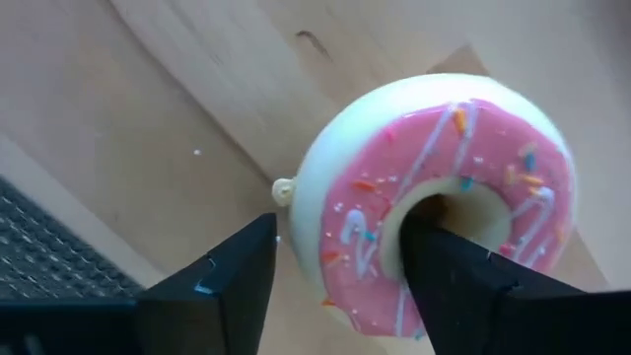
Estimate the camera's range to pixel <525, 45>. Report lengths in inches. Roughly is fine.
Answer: roughly 4 in
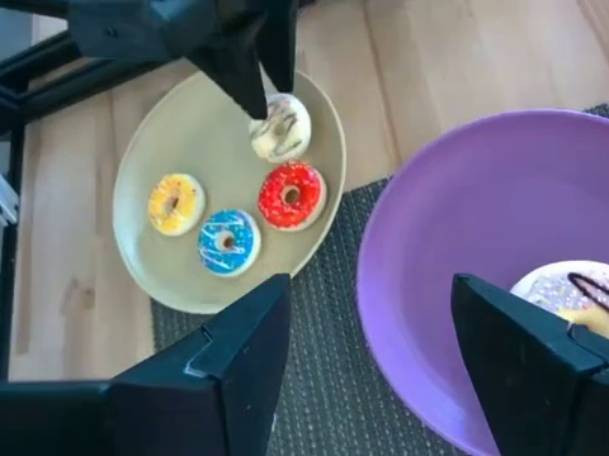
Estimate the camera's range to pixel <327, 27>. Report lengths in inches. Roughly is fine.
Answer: roughly 13 in
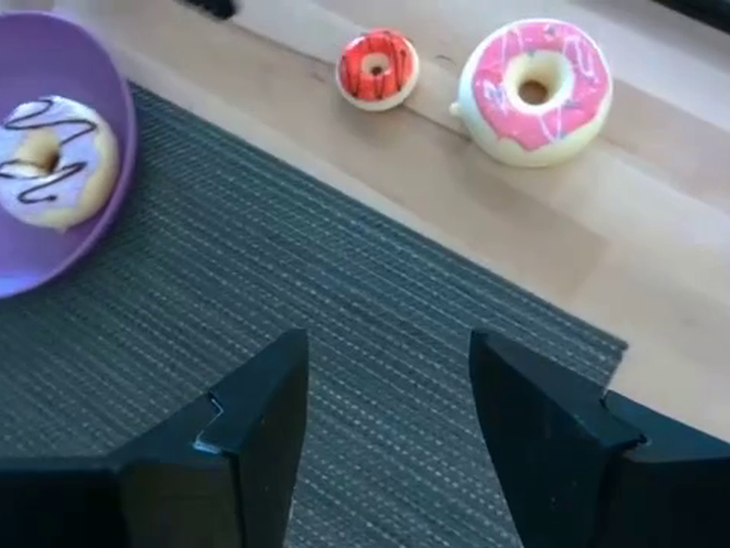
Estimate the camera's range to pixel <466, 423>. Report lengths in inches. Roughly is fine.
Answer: roughly 11 in
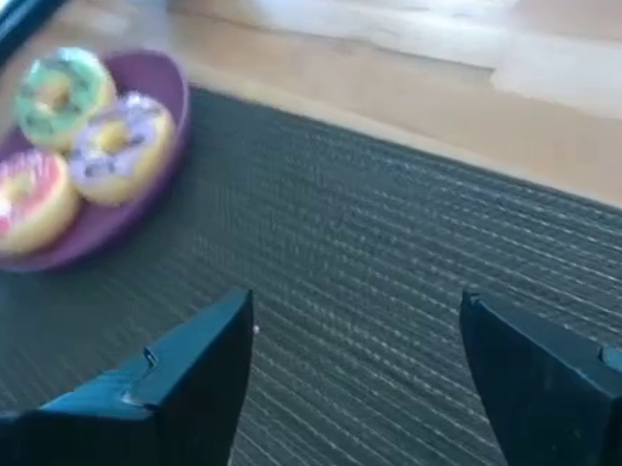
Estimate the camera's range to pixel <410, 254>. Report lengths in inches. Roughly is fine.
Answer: roughly 9 in
